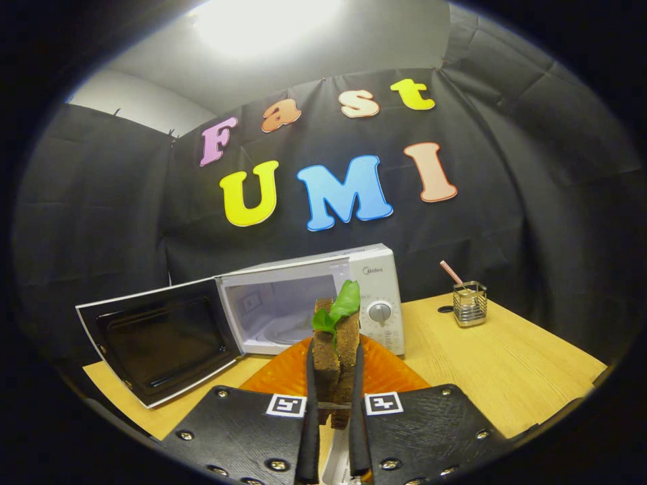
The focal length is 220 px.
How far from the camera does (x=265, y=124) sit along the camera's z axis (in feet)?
3.185

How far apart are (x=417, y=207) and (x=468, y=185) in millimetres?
237

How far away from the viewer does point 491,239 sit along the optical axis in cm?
63.8

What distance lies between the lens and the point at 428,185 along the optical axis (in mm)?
747

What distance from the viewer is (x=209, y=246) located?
999 millimetres

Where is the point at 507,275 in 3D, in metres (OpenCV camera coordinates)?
(0.671, 0.133, 0.594)

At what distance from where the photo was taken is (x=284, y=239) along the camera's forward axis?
901 mm

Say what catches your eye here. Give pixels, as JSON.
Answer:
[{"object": "microwave", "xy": [362, 282]}, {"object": "small wire holder", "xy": [469, 304]}, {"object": "green leaf", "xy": [343, 303]}, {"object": "bench", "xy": [505, 364]}, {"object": "food", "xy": [335, 351]}, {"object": "orange plate", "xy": [387, 373]}]

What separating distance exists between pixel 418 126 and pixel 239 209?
0.909 metres

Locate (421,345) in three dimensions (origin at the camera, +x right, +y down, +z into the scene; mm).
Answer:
(206, 251, 386)

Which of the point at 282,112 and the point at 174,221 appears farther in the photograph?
the point at 174,221

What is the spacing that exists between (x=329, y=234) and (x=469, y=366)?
27.36 inches

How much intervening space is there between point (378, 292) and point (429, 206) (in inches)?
21.94

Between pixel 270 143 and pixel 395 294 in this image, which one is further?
pixel 270 143

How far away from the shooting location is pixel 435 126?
73.4cm

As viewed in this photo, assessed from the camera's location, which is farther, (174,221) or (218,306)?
(174,221)

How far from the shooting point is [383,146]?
0.803m

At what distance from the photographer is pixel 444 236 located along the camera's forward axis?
0.725 m
